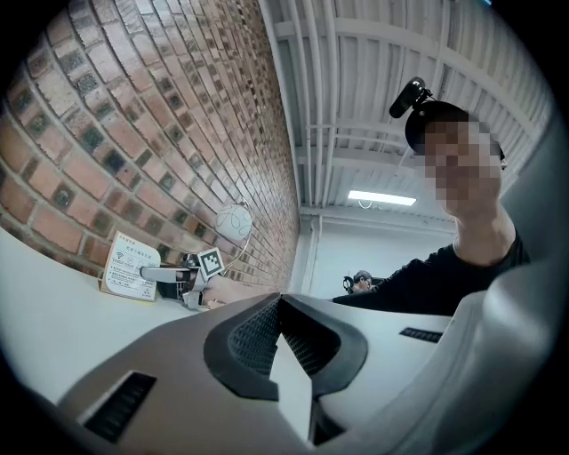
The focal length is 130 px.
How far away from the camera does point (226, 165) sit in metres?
0.528

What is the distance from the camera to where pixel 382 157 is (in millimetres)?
1650

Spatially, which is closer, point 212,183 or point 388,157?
point 212,183

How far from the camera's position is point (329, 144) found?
1461mm

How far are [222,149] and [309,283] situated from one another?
2.665 meters

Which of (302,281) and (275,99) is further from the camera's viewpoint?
(302,281)

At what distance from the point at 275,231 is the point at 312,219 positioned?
189.0cm

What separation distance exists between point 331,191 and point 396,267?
7.583 feet

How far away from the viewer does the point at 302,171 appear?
225.3cm

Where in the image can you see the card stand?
(132, 267)

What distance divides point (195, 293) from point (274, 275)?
128.8 cm

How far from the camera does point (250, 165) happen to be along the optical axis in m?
0.712

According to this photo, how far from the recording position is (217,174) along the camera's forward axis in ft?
1.603

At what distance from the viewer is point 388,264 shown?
246.1 centimetres

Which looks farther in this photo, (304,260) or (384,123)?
(304,260)

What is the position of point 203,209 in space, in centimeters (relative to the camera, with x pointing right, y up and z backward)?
(-28.1, 5.0, -44.7)

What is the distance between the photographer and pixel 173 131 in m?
0.283

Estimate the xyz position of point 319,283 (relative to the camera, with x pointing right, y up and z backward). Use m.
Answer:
(0.825, -1.271, -2.624)
